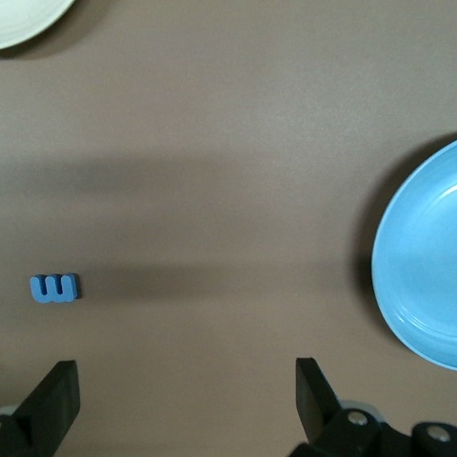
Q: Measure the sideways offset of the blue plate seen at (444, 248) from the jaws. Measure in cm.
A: right: 19.9cm
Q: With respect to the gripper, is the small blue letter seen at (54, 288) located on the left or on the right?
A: left
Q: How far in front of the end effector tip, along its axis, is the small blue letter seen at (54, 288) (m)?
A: 0.150m
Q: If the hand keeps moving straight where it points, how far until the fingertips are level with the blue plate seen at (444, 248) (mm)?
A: 134mm
